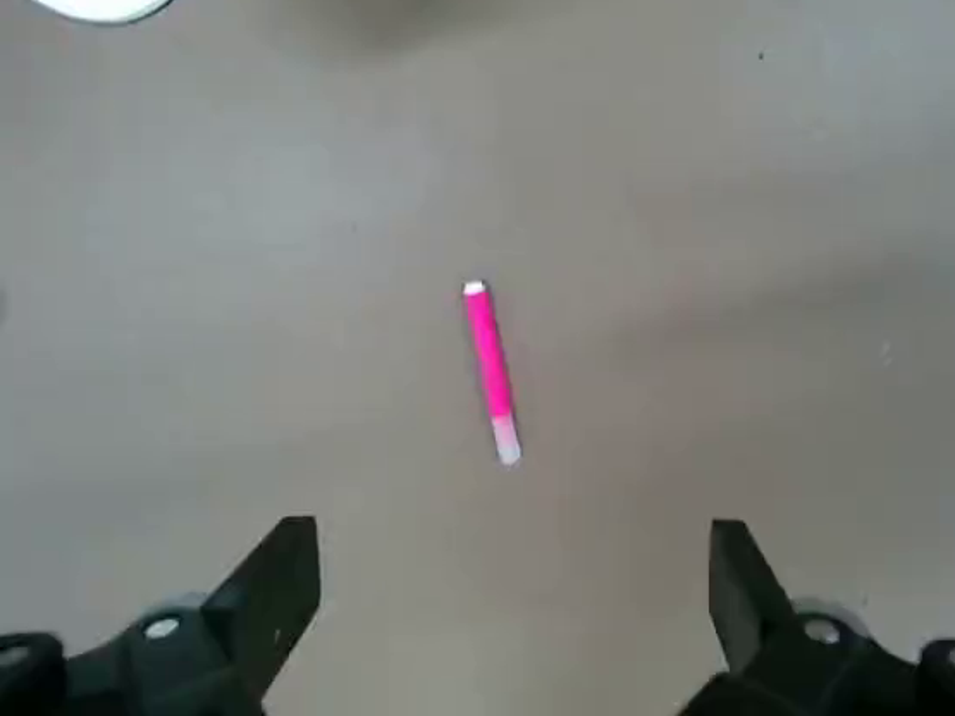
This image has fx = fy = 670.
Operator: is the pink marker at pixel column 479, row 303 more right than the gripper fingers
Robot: no
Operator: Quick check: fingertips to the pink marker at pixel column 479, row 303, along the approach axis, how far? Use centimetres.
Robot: Approx. 31.1 centimetres.
